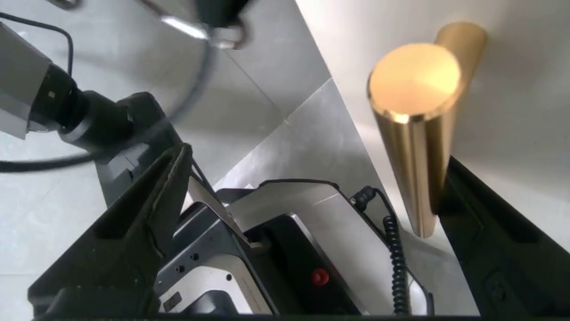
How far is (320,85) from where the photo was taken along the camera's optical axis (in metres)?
0.808

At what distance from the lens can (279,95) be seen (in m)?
0.778

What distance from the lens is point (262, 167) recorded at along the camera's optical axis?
916mm

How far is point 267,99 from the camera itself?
0.771 m

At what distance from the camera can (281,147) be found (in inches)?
35.35

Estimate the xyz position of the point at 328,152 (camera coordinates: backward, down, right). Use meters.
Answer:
(-0.817, -0.019, 0.124)

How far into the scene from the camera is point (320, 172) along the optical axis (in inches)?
31.72

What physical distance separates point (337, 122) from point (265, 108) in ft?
0.687

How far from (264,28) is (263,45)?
40 millimetres

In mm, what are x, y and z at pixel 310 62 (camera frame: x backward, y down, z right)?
(-744, -247, 68)

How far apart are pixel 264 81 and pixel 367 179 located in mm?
359

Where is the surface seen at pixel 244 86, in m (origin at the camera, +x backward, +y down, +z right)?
(-0.718, -0.179, -0.097)

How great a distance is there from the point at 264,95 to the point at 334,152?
0.243m

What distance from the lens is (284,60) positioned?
713mm

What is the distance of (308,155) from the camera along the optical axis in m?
0.843

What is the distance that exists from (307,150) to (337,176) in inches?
4.93

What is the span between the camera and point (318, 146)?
0.838 m

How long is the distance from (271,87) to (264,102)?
47 millimetres
